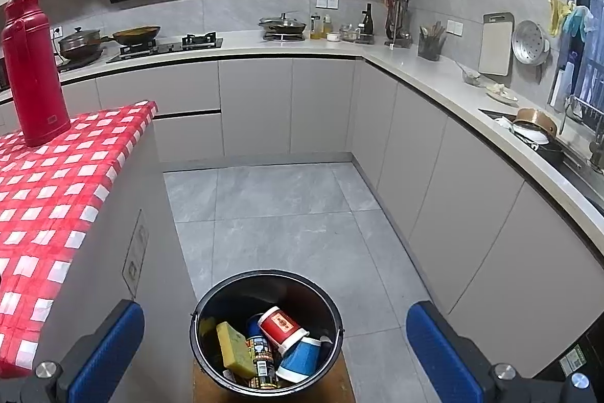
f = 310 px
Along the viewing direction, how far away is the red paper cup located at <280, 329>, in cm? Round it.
about 53 cm

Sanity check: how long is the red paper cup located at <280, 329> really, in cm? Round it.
about 8 cm

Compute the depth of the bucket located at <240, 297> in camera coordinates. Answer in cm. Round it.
about 57 cm

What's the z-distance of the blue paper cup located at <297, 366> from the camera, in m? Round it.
about 0.50 m

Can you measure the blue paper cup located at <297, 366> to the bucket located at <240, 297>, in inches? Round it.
about 7 in

